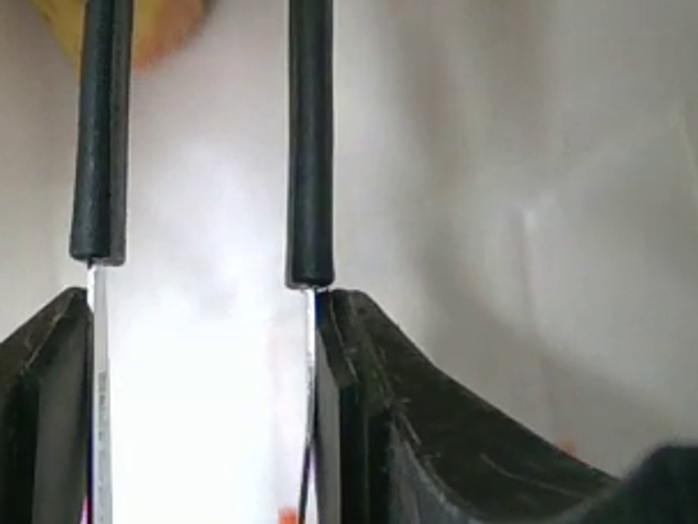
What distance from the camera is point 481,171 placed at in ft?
0.74

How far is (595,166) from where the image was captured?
213 millimetres

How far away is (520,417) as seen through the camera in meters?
0.23

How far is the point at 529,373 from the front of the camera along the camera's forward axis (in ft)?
0.73

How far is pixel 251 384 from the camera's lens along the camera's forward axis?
257 mm

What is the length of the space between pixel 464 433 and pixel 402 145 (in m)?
0.14

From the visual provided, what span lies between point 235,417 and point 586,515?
8.75 inches

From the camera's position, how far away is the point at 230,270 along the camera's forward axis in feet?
0.82

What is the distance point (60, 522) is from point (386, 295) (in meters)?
0.13

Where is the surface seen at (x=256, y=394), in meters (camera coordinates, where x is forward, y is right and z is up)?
(0.257, -0.024, -0.033)

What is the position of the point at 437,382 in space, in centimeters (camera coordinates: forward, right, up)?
(10.5, 0.9, -1.2)

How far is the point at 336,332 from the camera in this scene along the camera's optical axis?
0.12m

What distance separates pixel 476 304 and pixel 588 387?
0.03 meters

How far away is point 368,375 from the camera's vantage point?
0.344 feet

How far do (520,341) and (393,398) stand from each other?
13.2cm

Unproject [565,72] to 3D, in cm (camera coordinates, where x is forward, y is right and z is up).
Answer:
(21.4, 4.6, 4.1)

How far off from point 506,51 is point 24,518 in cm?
15.8

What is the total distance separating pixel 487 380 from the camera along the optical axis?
8.96 inches
